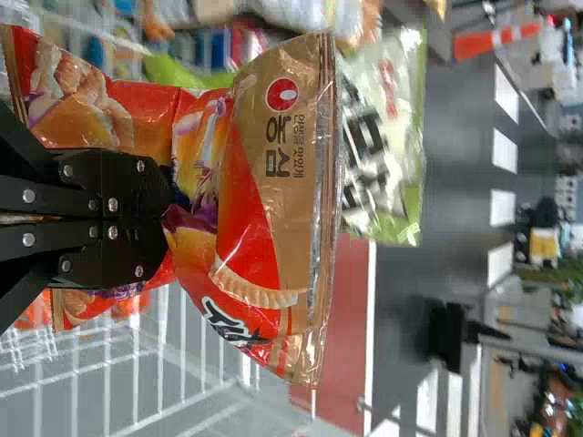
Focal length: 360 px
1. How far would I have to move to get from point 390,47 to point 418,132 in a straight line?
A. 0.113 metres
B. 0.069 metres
B
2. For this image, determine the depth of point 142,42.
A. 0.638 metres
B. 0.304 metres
B
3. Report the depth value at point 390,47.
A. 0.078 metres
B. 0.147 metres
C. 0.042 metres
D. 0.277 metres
D
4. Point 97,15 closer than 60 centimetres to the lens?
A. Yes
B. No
A
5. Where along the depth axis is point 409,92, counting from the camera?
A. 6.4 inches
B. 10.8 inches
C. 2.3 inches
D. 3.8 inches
B
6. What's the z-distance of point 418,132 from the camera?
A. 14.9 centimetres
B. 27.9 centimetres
B
